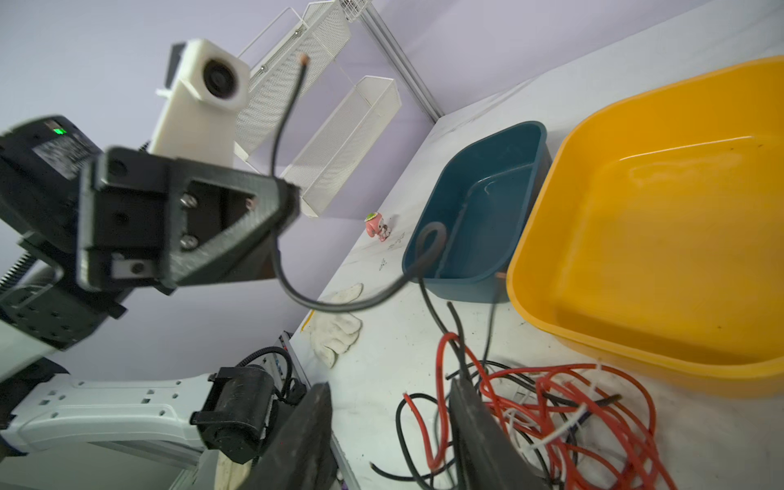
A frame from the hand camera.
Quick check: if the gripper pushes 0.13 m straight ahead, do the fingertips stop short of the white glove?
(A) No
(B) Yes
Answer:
B
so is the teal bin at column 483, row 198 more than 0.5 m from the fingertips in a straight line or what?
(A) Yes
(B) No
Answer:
B
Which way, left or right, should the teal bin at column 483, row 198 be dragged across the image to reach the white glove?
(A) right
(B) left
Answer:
B
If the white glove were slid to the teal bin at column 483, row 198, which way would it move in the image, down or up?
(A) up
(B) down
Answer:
A
